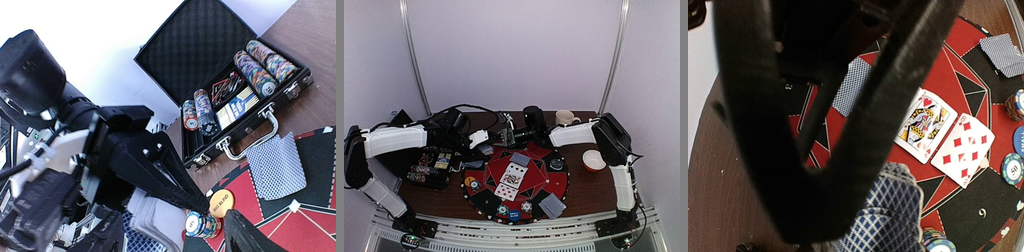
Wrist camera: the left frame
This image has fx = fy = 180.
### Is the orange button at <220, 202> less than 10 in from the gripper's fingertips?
yes

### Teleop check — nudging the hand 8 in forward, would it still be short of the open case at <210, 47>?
yes

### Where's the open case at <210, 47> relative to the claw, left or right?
Pretty sure it's right.

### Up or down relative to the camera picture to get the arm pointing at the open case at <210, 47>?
Needs to go up.

